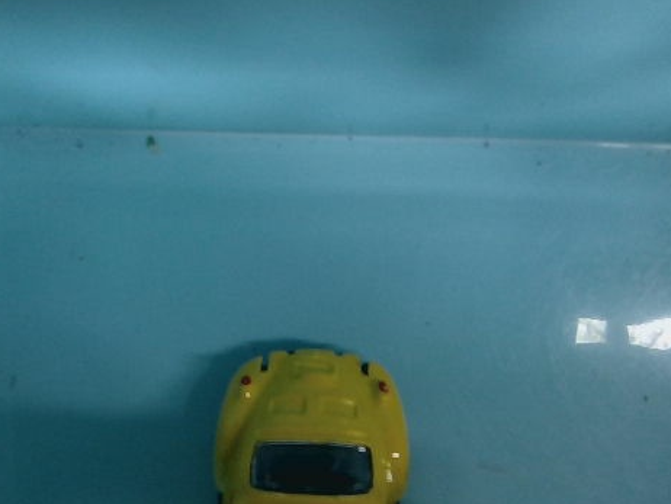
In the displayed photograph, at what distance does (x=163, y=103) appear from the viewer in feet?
0.483

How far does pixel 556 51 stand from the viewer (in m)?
0.106

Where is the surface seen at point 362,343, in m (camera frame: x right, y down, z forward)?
(0.007, 0.024, 0.177)

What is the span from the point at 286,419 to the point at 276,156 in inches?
2.63

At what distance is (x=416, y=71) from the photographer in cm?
11.9

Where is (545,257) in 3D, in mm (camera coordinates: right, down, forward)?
(54, 2, 179)

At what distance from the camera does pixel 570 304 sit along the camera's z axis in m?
0.180

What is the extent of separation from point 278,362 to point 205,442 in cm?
3.4

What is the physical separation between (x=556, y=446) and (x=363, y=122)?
0.099m

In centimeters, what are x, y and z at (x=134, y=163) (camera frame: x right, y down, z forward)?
(-5.2, -2.3, 17.2)

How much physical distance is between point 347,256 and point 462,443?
5.8 centimetres

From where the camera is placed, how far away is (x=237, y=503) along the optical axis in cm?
14.4

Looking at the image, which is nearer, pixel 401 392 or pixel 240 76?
pixel 240 76

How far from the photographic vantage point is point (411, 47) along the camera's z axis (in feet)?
0.347

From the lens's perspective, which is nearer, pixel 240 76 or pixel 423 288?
pixel 240 76

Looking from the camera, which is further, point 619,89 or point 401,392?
point 401,392

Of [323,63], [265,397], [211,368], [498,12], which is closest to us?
[498,12]

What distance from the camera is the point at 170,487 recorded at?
0.177 meters

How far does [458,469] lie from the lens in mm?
180

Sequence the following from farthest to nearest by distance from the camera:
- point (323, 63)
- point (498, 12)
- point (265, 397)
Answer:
point (265, 397) → point (323, 63) → point (498, 12)

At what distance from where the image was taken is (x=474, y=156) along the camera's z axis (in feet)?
0.578

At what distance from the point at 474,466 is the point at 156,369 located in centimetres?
8.8

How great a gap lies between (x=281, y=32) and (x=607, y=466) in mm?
146
